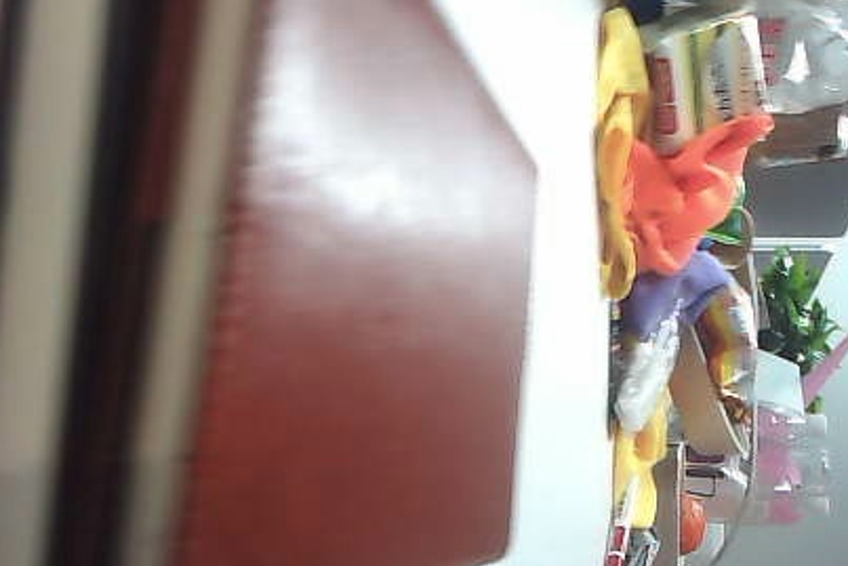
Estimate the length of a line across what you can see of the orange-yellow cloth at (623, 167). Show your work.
Actual size ≈ 24.7 cm
Opposite edges: (623, 9), (623, 295)
Size in the image = 295 - 9 = 286 px
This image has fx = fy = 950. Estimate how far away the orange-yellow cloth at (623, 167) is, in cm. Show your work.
Depth = focal length * actual size / size in the image = 950 * 24.7 / 286 = 82.0 cm
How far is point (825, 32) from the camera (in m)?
0.90
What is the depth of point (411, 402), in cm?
22.9
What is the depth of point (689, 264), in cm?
96.8
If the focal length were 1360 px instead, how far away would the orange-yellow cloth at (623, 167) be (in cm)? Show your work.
Depth = focal length * actual size / size in the image = 1360 * 24.7 / 286 = 117.5 cm
